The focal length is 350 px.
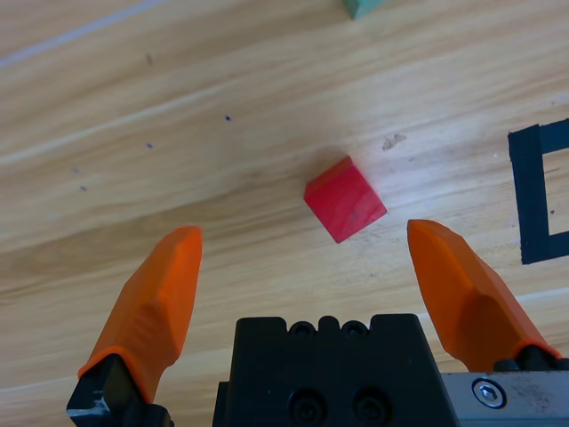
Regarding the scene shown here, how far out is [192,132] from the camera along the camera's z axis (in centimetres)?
26.6

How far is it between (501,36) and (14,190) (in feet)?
1.29

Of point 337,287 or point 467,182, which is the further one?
point 337,287

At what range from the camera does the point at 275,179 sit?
0.887 feet

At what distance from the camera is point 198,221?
28.8 cm

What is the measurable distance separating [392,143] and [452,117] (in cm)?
4.3

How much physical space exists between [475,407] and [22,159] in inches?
13.70

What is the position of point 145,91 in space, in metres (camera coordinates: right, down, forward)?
(-0.104, -0.094, 0.261)

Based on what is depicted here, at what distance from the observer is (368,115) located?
24.9 cm

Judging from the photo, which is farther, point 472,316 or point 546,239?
point 546,239

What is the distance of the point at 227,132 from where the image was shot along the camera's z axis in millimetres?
264

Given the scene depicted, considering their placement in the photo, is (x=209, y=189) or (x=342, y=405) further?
(x=209, y=189)

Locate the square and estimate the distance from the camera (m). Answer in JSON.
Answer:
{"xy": [533, 196], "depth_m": 0.252}

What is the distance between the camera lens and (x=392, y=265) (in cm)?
28.1

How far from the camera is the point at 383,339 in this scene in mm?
74

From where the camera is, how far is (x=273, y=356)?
0.07m

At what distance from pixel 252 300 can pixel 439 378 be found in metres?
0.25

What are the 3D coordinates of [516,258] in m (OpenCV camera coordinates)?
(0.180, 0.033, 0.268)

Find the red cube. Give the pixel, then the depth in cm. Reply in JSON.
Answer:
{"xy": [345, 200], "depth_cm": 22.8}
